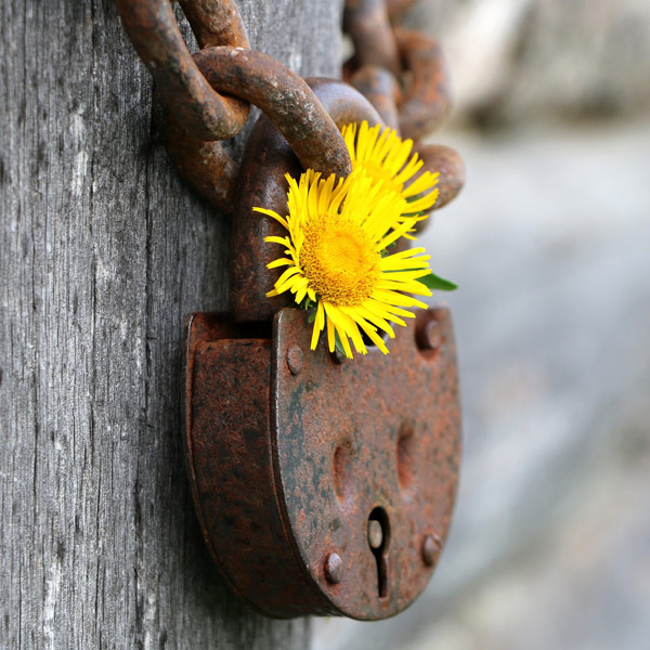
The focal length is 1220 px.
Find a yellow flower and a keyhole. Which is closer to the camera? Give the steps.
Yellow flower: at (348, 258), depth ≈ 21.6 cm
Keyhole: at (379, 546), depth ≈ 23.8 cm
Depths: 21.6 < 23.8
Answer: yellow flower
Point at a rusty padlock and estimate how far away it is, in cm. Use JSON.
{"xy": [314, 431], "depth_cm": 21.9}
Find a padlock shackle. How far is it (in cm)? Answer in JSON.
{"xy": [273, 197], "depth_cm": 21.5}
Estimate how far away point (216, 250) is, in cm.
23.0
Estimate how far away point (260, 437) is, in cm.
21.1
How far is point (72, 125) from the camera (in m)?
0.198
